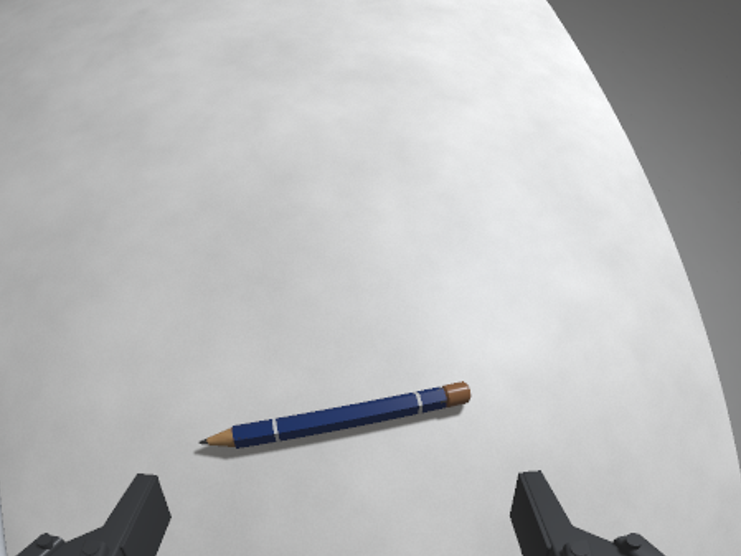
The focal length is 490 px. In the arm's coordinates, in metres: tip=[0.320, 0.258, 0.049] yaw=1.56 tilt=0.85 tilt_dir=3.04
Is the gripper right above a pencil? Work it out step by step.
Pencil: at (342, 416)
Spot straight below the gripper: (333, 508)
Error right in the image ≈ 0.004 m
Error up in the image ≈ 0.030 m
Image right, in the arm's axes = (cos(yaw), sin(yaw)) = (cos(1.56), sin(1.56)) = (0.011, 1.000)
Image up, in the arm's axes = (-sin(yaw), cos(yaw)) = (-1.000, 0.011)
Move = error right × image right + error up × image up = 0.004 × (0.011, 1.000) + 0.030 × (-1.000, 0.011) = (-0.030, 0.004) m
New position = tip + move = (0.320, 0.258) + (-0.030, 0.004) = (0.290, 0.262) m
Distance to move = √((-0.030)² + 0.004²) = 0.030 m
Lined up (within 0.02 m)? 0.030 ≥ 0.02, so no
